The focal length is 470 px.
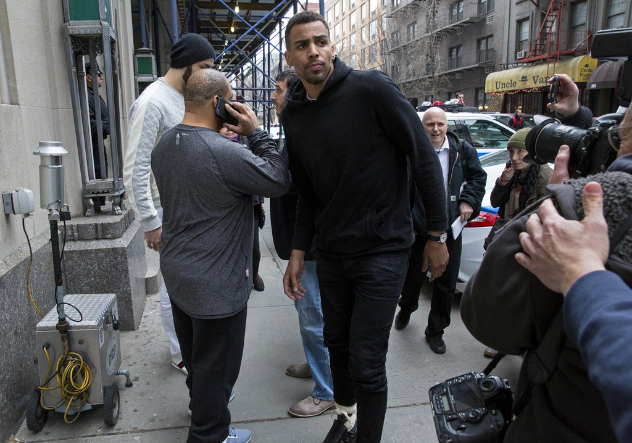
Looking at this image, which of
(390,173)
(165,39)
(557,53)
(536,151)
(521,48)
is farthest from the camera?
(521,48)

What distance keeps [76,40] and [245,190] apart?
8.10 ft

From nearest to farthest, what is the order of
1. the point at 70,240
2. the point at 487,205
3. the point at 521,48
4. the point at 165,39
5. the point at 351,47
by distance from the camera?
the point at 70,240, the point at 487,205, the point at 165,39, the point at 521,48, the point at 351,47

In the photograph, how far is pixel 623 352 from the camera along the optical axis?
2.75 feet

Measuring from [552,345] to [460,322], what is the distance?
337 cm

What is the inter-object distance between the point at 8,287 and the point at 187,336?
1.09 meters

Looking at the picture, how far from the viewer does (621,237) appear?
38.6 inches

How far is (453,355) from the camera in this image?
3.68m

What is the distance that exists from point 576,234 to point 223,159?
1446 millimetres

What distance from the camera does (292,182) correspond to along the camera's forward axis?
261 centimetres

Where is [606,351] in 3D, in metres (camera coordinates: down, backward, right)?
(0.24, -0.86, 0.54)

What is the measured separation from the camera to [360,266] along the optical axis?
87.0 inches

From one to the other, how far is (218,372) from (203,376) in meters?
0.07

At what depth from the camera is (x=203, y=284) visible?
2111mm

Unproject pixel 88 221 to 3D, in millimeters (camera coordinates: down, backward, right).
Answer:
(2, -3656, -1784)

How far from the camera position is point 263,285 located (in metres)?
5.00

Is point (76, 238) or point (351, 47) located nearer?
point (76, 238)

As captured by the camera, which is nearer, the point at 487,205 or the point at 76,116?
the point at 76,116

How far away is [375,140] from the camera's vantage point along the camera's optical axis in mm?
2172

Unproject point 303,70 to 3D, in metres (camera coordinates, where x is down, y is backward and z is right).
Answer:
(-0.73, -2.25, -0.06)

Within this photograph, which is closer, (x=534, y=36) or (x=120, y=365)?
(x=120, y=365)

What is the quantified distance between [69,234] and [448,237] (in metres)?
2.96

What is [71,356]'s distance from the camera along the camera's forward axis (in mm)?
2609
